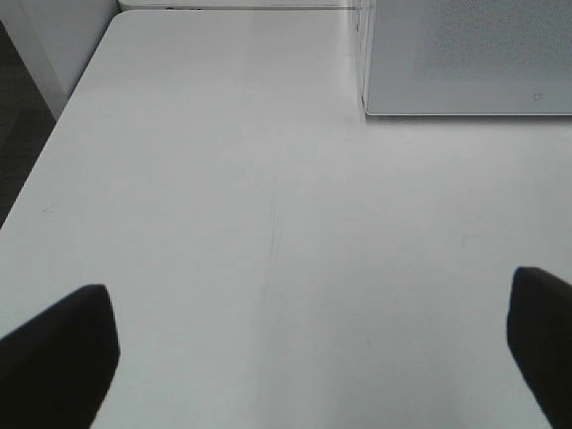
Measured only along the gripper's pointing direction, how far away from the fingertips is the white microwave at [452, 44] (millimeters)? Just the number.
392
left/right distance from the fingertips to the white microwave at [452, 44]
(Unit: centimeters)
right 13.8
